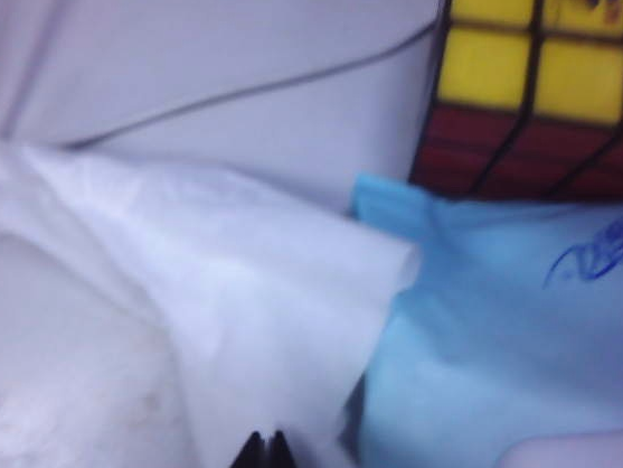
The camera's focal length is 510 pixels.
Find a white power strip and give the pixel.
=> I'd need a view that shows the white power strip, and this one doesn't.
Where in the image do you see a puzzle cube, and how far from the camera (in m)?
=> <554, 76>, 0.10 m
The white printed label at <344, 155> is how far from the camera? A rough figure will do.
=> This photo doesn't show any white printed label.
